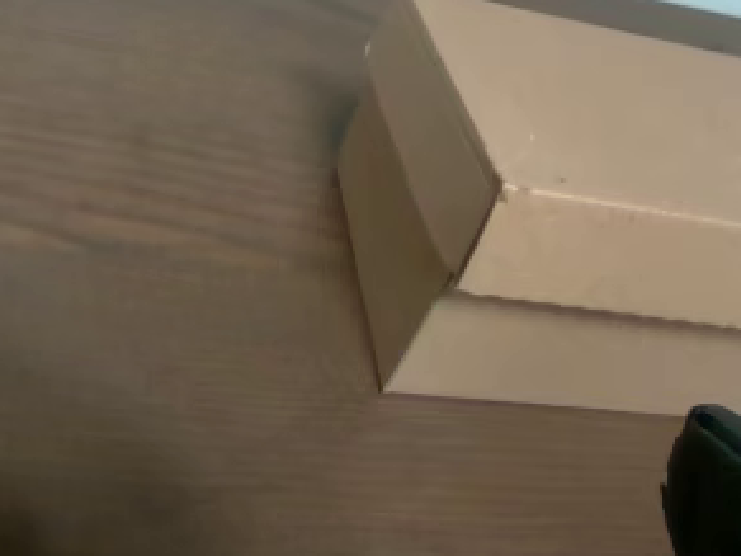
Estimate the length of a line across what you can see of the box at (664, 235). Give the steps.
Real span ≈ 15.7 cm
Edge pixels: (626, 408), (705, 51)
Span in pixels = √((705 − 626)² + (408 − 51)²) = 366 px
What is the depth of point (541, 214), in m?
0.244
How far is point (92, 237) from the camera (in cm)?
32.4
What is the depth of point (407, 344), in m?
0.290
